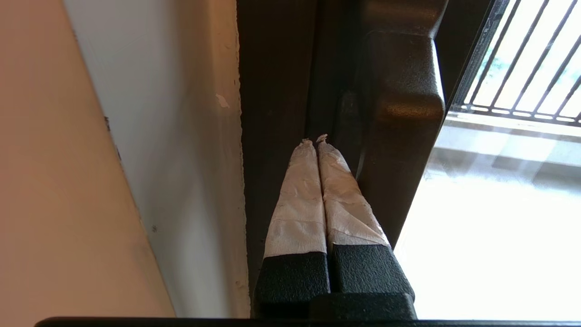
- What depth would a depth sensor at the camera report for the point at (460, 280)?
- 46.9 inches
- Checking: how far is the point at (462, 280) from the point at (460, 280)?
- 0.5 inches
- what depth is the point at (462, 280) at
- 47.1 inches
